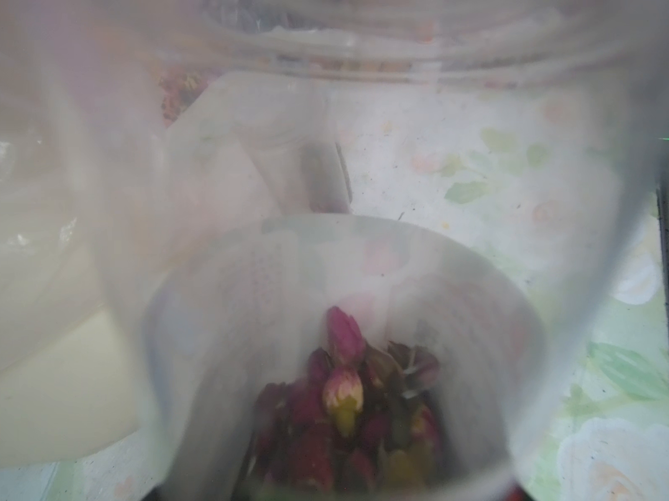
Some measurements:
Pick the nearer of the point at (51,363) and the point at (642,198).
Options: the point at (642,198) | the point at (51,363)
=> the point at (51,363)
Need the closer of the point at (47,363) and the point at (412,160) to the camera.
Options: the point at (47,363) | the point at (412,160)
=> the point at (47,363)
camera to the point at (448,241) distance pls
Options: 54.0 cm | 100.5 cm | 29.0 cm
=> 29.0 cm
